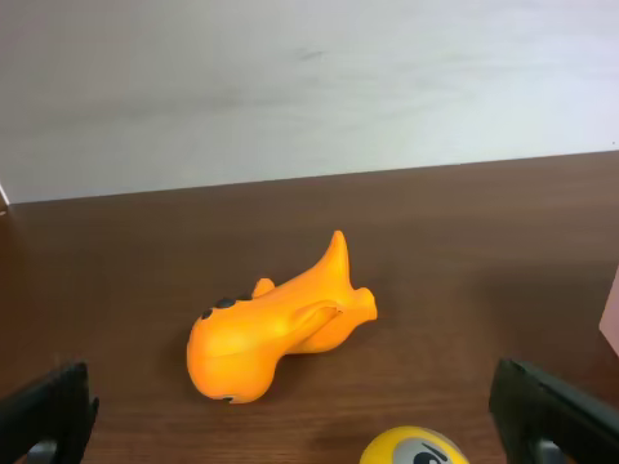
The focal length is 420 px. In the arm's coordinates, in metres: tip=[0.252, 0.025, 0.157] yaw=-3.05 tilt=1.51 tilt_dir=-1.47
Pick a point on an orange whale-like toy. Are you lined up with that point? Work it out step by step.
Orange whale-like toy: pixel (299, 316)
Where the gripper would land if lowered vertically: below the image
Error right in the image: about -0.012 m
Error up in the image: about 0.152 m
Image right, in the arm's axes = (cos(yaw), sin(yaw)) = (cos(-3.05), sin(-3.05)) = (-0.996, -0.091)
Image up, in the arm's axes = (-sin(yaw), cos(yaw)) = (0.091, -0.996)
Move = error right * image right + error up * image up = -0.012 * (-0.996, -0.091) + 0.152 * (0.091, -0.996) = (0.026, -0.150) m
Target = tip + move = (0.252, 0.025) + (0.026, -0.150) = (0.278, -0.125) m
Distance to move = sqrt(0.026^2 + (-0.150)^2) = 0.152 m
Lined up (within 0.02 m)? 0.152 >= 0.02, so no
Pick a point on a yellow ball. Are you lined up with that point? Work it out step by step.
Yellow ball: pixel (408, 445)
Where the gripper would land if lowered vertically: below the image
Error right in the image: about 0.039 m
Error up in the image: about 0.055 m
Image right, in the arm's axes = (cos(yaw), sin(yaw)) = (cos(-3.05), sin(-3.05)) = (-0.996, -0.091)
Image up, in the arm's axes = (-sin(yaw), cos(yaw)) = (0.091, -0.996)
Move = error right * image right + error up * image up = 0.039 * (-0.996, -0.091) + 0.055 * (0.091, -0.996) = (-0.034, -0.058) m
Target = tip + move = (0.252, 0.025) + (-0.034, -0.058) = (0.218, -0.033) m
Distance to move = sqrt((-0.034)^2 + (-0.058)^2) = 0.067 m
Lined up (within 0.02 m)? 0.067 >= 0.02, so no
